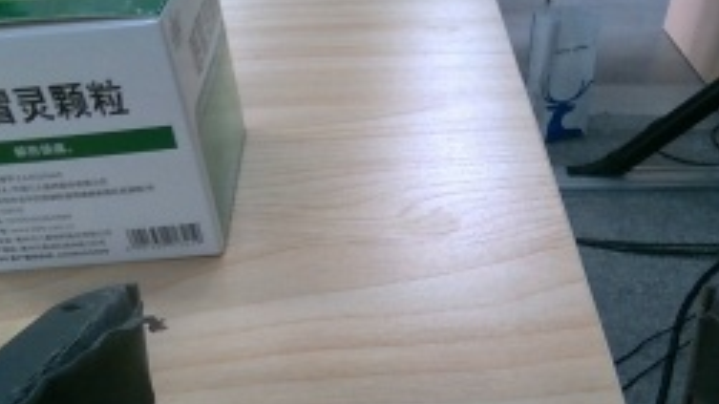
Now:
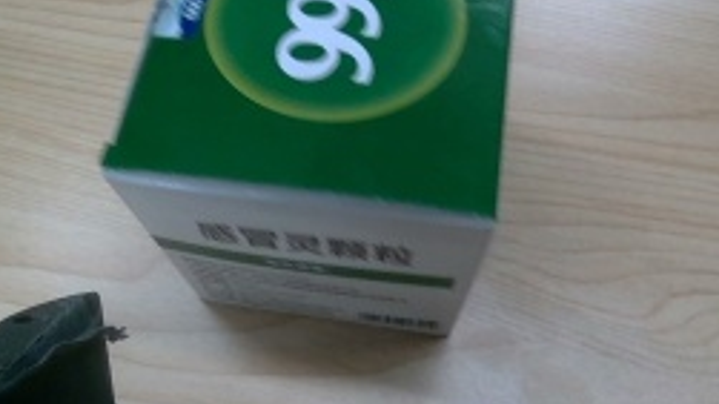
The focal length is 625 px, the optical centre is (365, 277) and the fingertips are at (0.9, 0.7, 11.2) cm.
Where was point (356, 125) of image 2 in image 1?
out of view
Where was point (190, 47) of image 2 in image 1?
out of view
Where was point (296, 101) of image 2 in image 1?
out of view
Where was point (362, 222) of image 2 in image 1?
[63, 45]
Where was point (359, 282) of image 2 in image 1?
[101, 162]
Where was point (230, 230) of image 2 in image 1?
out of view
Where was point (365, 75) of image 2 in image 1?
out of view
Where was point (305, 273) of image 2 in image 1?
[53, 162]
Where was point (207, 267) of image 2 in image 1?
out of view
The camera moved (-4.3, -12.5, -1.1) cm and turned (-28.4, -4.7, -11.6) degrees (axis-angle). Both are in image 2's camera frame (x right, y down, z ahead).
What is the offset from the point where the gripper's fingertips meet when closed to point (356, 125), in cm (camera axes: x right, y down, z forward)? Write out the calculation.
Same point in image 1: out of view, so can't triangulate
Depth ≈ 12.0 cm
Right of the camera = (x - centre x) · depth / focal length = (356 - 365) · 12.0 / 625 = -0.2 cm
Down from the camera = (y - centre y) · depth / focal length = (125 - 277) · 12.0 / 625 = -2.9 cm
Offset = (right, down, depth) - fingertips = (-0.2, -2.9, 12.0) - (0.9, 0.7, 11.2) = (-1.1, -3.6, 0.8) cm
Is that point where the fingertips would close? no
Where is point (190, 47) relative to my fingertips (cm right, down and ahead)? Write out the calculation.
Same point in image 1: out of view, so can't triangulate
Depth ≈ 12.7 cm
Right of the camera = (x - centre x) · depth / focal length = (190 - 365) · 12.7 / 625 = -3.6 cm
Down from the camera = (y - centre y) · depth / focal length = (47 - 277) · 12.7 / 625 = -4.7 cm
Offset = (right, down, depth) - fingertips = (-3.6, -4.7, 12.7) - (0.9, 0.7, 11.2) = (-4.5, -5.4, 1.5) cm
Is that point where the fingertips would close? no
